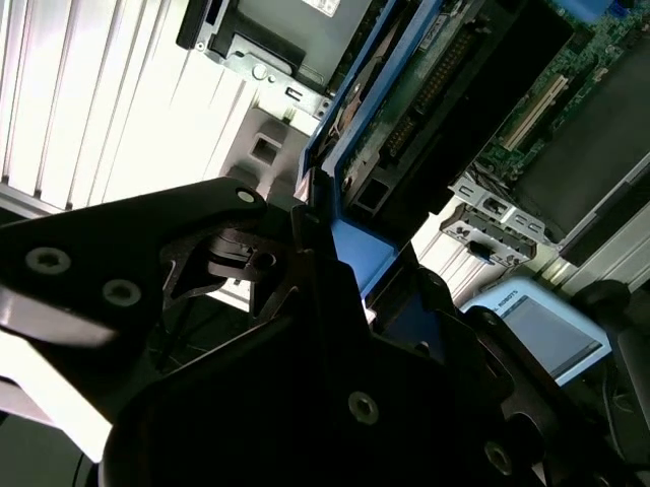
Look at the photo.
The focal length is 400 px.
point-to-point distance the disk @ 366,254–the point at 494,244 - 28.0 cm.
measured distance the point at 597,176 to the point at 63,339 - 38.9 cm.
the point at 449,344 z-depth - 9.6 cm.
the point at 597,176 distance to camera - 33.3 cm.
the point at 494,244 vs the disk @ 366,254 farther - The point at 494,244.
measured depth of the point at 63,339 - 6.5 cm.
camera range to the point at 233,237 - 10.5 cm.
